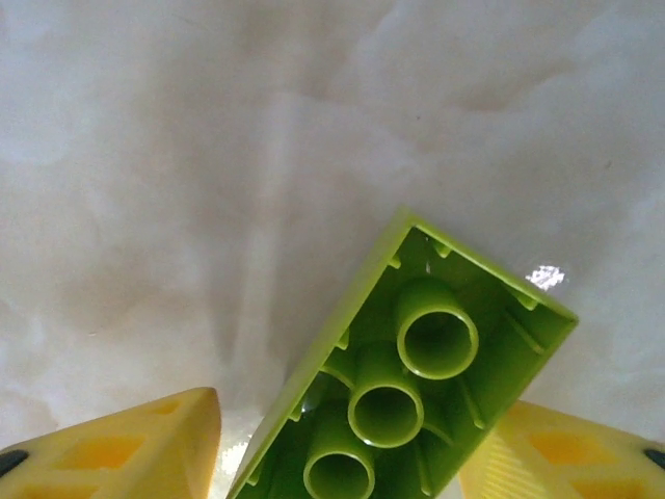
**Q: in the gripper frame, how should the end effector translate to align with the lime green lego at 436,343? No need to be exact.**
right by 1 inch, up by 1 inch

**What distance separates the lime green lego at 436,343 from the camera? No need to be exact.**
3 inches

